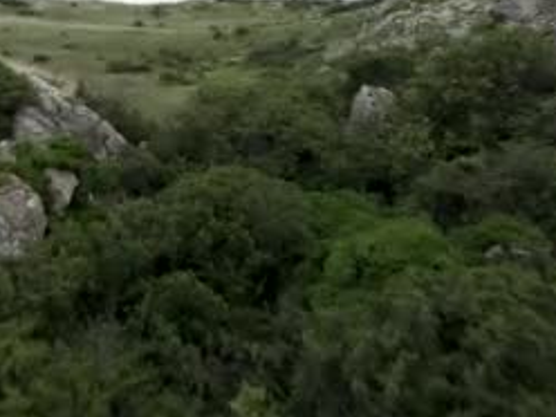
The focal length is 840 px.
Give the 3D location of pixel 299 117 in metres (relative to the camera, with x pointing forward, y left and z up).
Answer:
(26.68, -0.63, 2.86)

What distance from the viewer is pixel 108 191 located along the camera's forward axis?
78.7 ft

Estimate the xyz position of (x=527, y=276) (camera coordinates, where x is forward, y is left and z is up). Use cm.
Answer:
(1471, -405, -110)

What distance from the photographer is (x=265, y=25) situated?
227 ft

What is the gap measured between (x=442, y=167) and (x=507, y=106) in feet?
16.9

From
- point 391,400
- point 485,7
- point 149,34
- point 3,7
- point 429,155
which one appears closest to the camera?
point 391,400

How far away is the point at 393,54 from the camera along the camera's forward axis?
3672 centimetres

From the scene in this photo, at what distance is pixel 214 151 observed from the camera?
25982 millimetres

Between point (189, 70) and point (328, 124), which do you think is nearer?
point (328, 124)

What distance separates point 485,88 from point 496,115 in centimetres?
93

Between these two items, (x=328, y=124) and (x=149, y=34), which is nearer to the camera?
(x=328, y=124)

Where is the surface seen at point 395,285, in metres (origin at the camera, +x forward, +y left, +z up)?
(16.95, -2.23, -1.48)

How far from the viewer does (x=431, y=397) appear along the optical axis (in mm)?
12711

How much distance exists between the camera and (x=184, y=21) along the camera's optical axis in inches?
2950

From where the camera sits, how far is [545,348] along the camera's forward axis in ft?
42.1

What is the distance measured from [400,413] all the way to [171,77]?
114 ft

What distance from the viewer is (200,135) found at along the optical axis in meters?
26.6

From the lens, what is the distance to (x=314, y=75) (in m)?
38.9

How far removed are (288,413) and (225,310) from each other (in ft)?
12.9

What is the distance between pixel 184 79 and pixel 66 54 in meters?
9.27

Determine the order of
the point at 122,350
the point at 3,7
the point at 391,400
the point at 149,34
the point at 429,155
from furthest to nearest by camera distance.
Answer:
the point at 3,7
the point at 149,34
the point at 429,155
the point at 122,350
the point at 391,400

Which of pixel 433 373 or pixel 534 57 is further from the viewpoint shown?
pixel 534 57

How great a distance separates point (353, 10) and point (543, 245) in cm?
5050
